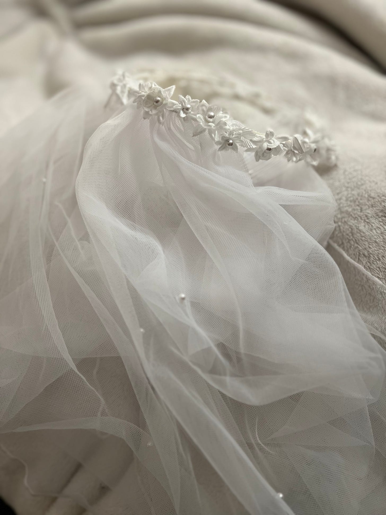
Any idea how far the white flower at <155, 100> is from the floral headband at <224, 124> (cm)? 4.9 cm.
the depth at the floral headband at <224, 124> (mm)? 403 mm.
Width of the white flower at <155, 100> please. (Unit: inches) 1.0 in.
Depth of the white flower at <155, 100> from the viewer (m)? 0.404 m.
